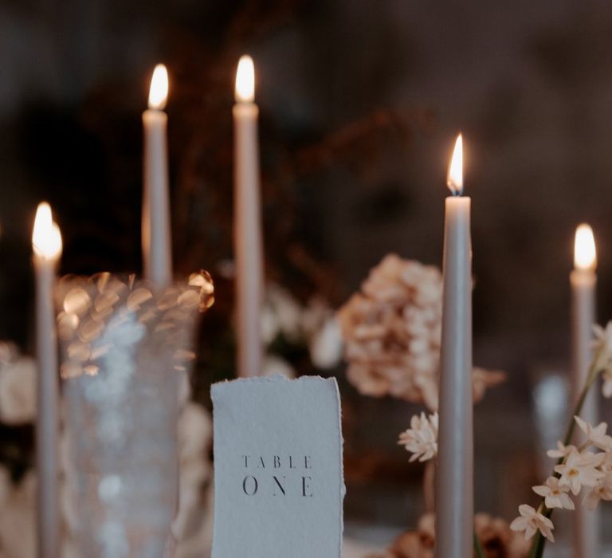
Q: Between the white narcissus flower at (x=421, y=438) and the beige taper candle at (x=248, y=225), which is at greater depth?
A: beige taper candle
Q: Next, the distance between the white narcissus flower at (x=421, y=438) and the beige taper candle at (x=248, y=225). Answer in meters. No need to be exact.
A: 0.23
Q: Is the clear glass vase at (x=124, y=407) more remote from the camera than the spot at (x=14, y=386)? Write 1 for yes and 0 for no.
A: 0
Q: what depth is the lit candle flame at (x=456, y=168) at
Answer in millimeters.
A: 736
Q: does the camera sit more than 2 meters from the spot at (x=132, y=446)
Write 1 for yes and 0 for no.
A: 0
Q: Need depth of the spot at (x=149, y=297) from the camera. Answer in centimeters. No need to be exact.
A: 75
